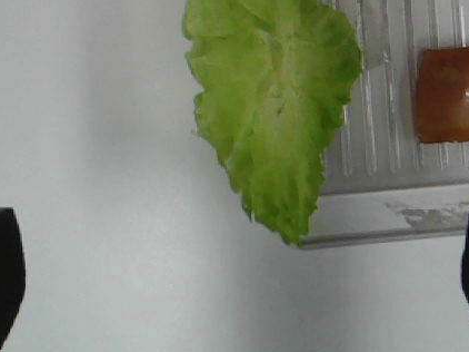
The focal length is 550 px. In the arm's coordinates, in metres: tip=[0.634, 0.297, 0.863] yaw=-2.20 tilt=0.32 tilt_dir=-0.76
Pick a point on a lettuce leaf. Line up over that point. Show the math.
Lettuce leaf: pixel (273, 79)
Spot straight below the gripper: (234, 200)
Offset right in the image ≈ 0.014 m
Offset up in the image ≈ 0.035 m
Image right, in the arm's axes = (cos(yaw), sin(yaw)) = (cos(-2.20), sin(-2.20)) = (-0.589, -0.808)
Image up, in the arm's axes = (-sin(yaw), cos(yaw)) = (0.808, -0.589)
Move = offset right · image right + offset up · image up = 0.014 · (-0.589, -0.808) + 0.035 · (0.808, -0.589) = (0.020, -0.032) m
Goal = tip + move = (0.634, 0.297) + (0.020, -0.032) = (0.654, 0.265) m
Distance to move = √(0.020² + (-0.032)²) = 0.038 m
Lined up before the move (within 0.02 m)? 0.038 ≥ 0.02, so no
